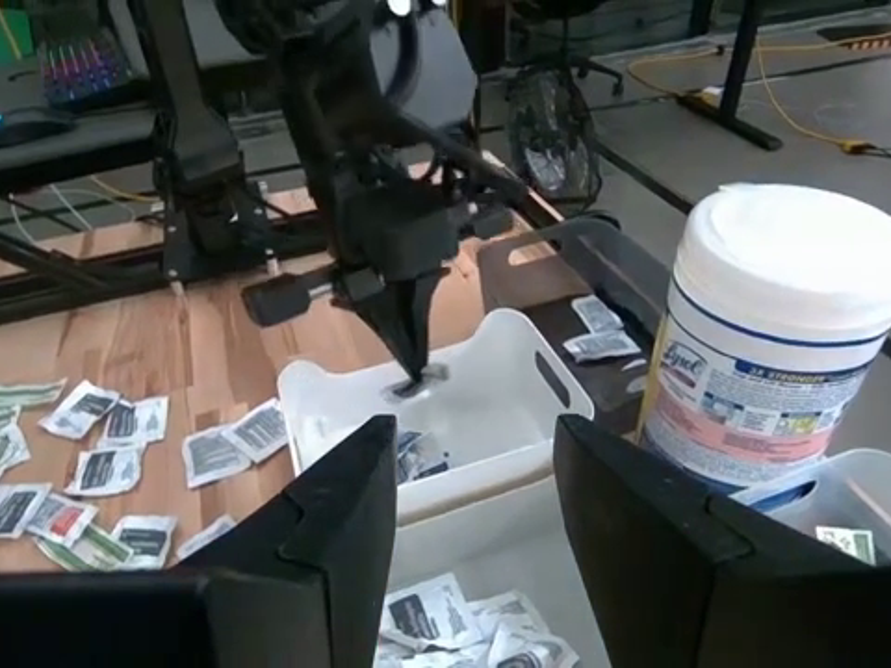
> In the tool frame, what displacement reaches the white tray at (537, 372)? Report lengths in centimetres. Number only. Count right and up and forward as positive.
7.4, -13.4, 32.6
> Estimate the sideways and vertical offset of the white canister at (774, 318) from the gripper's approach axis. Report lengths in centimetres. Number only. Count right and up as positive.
15.2, -3.5
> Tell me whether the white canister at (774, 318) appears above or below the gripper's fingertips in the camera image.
above
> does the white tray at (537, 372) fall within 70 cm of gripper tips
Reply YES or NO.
YES
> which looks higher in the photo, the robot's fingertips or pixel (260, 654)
the robot's fingertips
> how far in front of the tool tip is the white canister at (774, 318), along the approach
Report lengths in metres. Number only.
0.168
